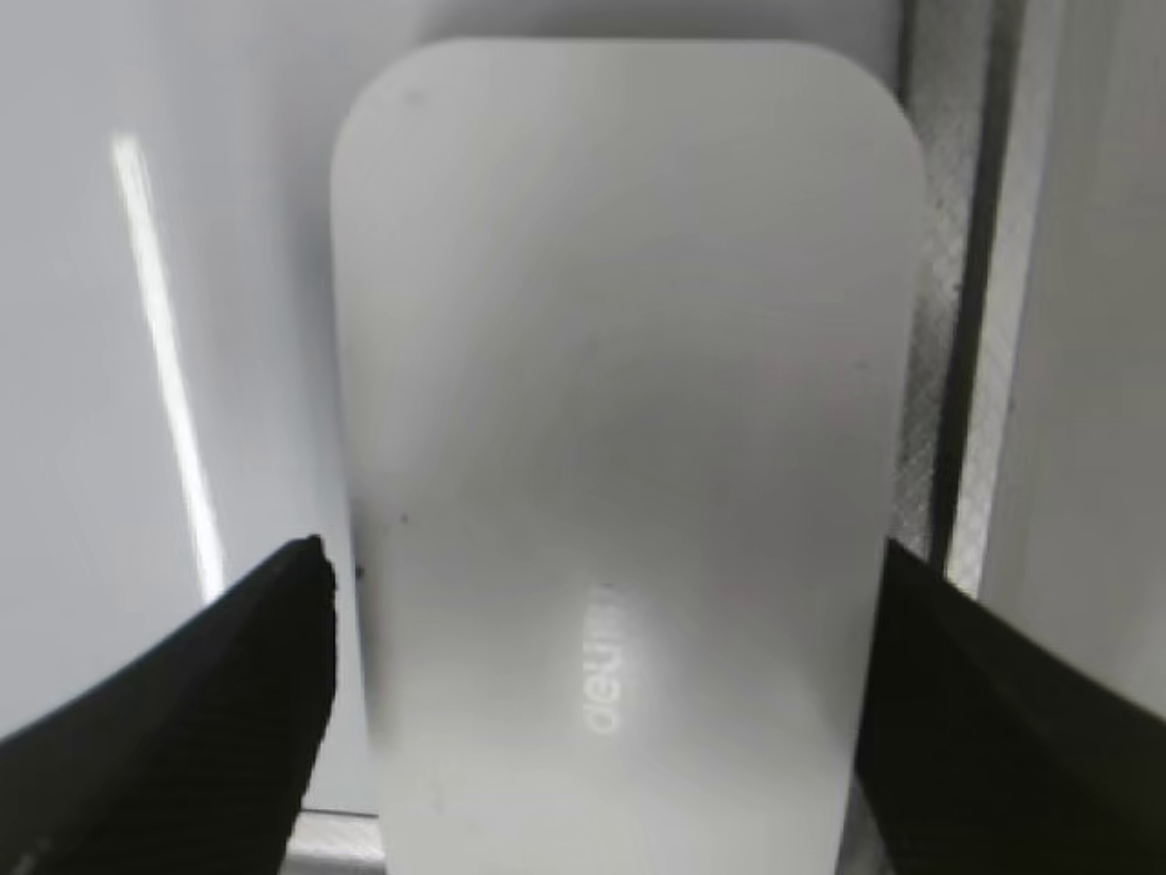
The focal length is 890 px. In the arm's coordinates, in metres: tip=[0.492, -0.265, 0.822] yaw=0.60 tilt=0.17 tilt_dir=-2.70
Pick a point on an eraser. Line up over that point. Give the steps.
Eraser: at (622, 454)
Where the gripper would land: (578, 592)
Gap right in the image ~ 0.007 m
Gap up in the image ~ 0.028 m
Image right, in the arm's axes = (cos(yaw), sin(yaw)) = (cos(0.60), sin(0.60)) = (0.825, 0.565)
Image up, in the arm's axes = (-sin(yaw), cos(yaw)) = (-0.565, 0.825)
Move = gap right * image right + gap up * image up = 0.007 * (0.825, 0.565) + 0.028 * (-0.565, 0.825) = (-0.010, 0.027) m
Goal = tip + move = (0.492, -0.265) + (-0.010, 0.027) = (0.482, -0.238) m
Distance to move = sqrt((-0.010)**2 + 0.027**2) = 0.029 m
Lined up before moving (within 0.02 m)? 0.029 >= 0.02, so no
